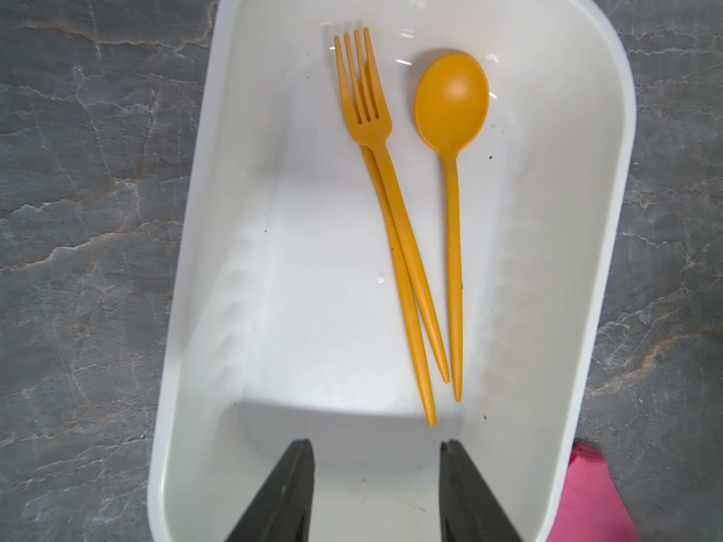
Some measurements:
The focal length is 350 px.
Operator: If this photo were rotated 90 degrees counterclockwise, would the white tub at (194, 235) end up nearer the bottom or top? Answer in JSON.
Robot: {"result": "bottom"}
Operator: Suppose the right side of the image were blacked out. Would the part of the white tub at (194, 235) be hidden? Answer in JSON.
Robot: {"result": "no"}
